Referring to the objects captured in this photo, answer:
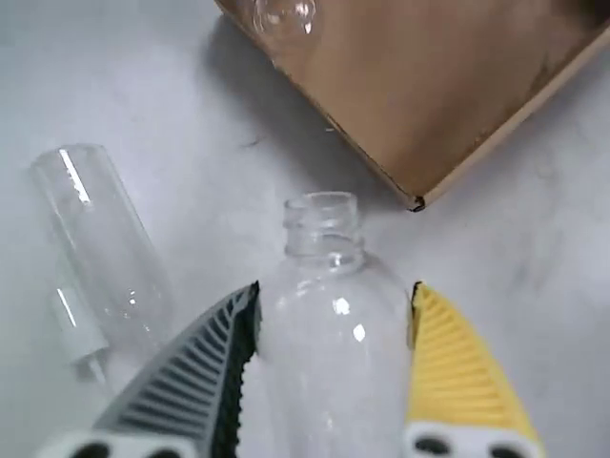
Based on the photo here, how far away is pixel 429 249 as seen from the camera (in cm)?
23.3

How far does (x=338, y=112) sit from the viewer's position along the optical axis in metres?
0.24

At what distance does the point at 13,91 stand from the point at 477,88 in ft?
0.87

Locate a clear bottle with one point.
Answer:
(329, 344)

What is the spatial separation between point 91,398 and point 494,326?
230 mm

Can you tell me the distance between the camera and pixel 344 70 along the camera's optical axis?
236mm

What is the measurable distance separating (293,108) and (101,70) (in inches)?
4.54

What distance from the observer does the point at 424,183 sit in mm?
230

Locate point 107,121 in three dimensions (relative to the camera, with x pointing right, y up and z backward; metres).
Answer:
(-0.118, 0.064, -0.256)

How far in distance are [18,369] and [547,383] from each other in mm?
299

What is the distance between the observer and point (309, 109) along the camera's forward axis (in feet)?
0.80

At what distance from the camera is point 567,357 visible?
0.22 m

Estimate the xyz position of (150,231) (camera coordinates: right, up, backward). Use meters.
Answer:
(-0.092, -0.001, -0.252)

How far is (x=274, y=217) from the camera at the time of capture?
24.4 cm

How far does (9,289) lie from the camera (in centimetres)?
26.1
